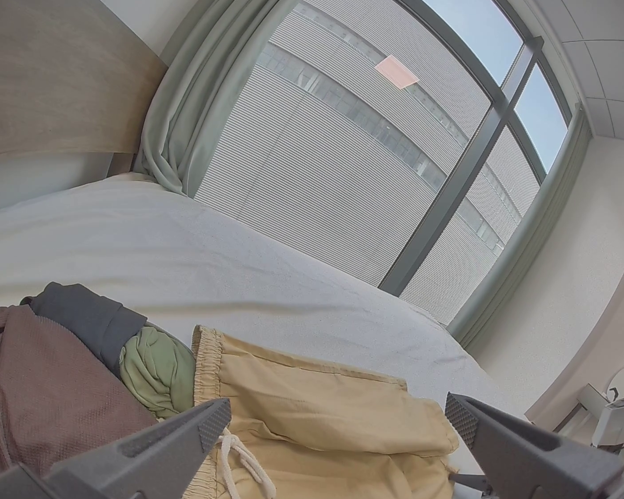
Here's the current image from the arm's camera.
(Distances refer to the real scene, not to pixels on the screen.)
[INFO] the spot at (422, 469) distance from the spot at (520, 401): 72.6 in
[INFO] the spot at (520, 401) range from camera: 43.4 in
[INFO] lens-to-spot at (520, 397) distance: 44.0 in
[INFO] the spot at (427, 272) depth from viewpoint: 57.7 in
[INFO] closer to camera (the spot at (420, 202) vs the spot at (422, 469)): The spot at (422, 469)
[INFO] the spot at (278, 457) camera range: 7.9 in
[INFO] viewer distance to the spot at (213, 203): 44.8 in
